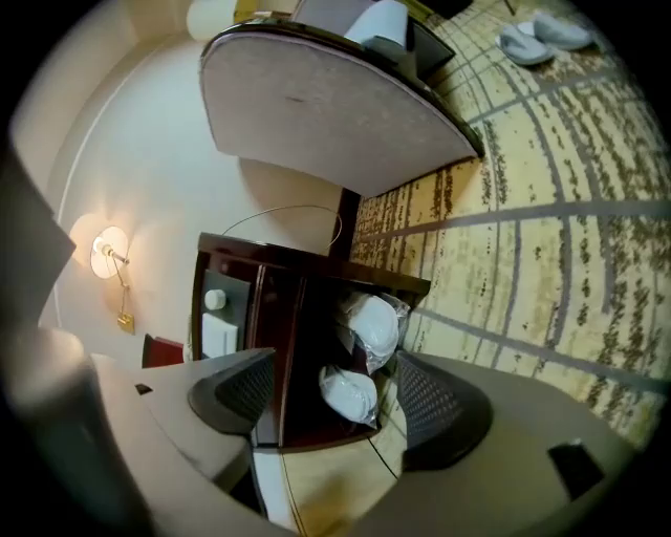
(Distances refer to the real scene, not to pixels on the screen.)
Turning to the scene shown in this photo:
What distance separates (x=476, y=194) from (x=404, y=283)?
0.876ft

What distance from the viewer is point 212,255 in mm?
254

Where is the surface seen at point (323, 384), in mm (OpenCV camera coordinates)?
(-35, 307, 381)

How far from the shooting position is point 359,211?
2.695ft

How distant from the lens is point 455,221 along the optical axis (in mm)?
315

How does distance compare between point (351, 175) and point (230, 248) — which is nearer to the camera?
point (230, 248)

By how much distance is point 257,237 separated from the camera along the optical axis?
0.69m

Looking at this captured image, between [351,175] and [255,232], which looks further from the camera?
[255,232]

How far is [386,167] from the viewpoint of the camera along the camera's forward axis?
0.42 m

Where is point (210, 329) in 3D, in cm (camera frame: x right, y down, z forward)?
(-23.8, 10.9, 24.4)

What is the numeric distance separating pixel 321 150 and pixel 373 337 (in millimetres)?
521

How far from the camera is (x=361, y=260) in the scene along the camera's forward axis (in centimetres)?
70.7

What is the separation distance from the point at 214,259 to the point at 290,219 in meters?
0.54

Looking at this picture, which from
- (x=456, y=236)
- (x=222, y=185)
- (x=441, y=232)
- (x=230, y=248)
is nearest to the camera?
(x=230, y=248)

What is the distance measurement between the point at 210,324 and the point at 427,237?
541 millimetres

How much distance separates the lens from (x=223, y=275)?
0.818ft

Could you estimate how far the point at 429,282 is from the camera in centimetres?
35.9
